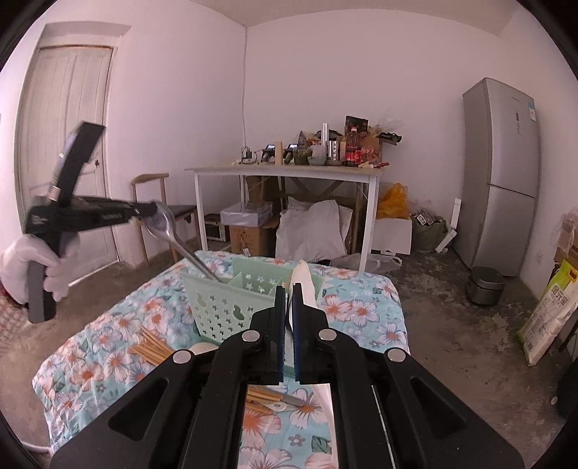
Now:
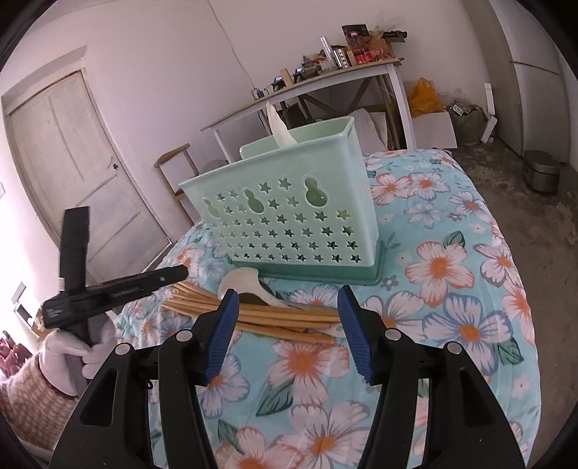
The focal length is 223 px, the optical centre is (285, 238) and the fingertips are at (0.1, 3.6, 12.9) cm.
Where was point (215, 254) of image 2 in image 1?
[183, 320]
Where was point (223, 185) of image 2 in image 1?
[218, 293]
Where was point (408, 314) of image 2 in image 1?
[322, 405]
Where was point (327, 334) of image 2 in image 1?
[267, 407]
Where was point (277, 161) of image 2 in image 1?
[265, 301]
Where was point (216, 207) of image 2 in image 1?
[205, 301]
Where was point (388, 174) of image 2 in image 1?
[335, 296]
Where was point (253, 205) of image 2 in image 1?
[236, 314]
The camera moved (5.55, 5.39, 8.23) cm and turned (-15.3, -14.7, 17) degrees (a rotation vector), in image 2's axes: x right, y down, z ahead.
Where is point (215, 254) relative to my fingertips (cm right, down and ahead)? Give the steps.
Match in image 1: (183, 320)
Lens distortion: too large to triangulate
Estimated depth ≈ 31.8 cm
Right of the camera ≈ -10.4 cm
Down from the camera ≈ 2.4 cm
From the fingertips = (right, down, depth) − fingertips = (-10.4, 2.4, 31.8) − (0.1, 3.6, 12.9) = (-10.5, -1.2, 18.9) cm
Between the fingers? no
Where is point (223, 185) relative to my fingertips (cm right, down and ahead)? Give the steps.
Match in image 1: (218, 293)
Lens distortion: small
With the camera's turn undone = (218, 293) rotated by (15.3, 14.7, -17) degrees = (287, 240)
Disparity in x = 287 − 223 = 64 px
Pixels from centre = 287 − 285 = 2 px
Depth = (focal length × move right − pixels from centre × move ahead) ÷ disparity = (223 × 5.55 − 2 × 8.23) ÷ 64 = (1237.65 − 16.46) ÷ 64 = 1221.19 ÷ 64 = 19.1 cm
Right of the camera ≈ -5.6 cm
Down from the camera ≈ -4.8 cm
From the fingertips = (right, down, depth) − fingertips = (-5.6, -4.8, 19.1) − (0.1, 3.6, 12.9) = (-5.7, -8.4, 6.2) cm
Between the fingers? no
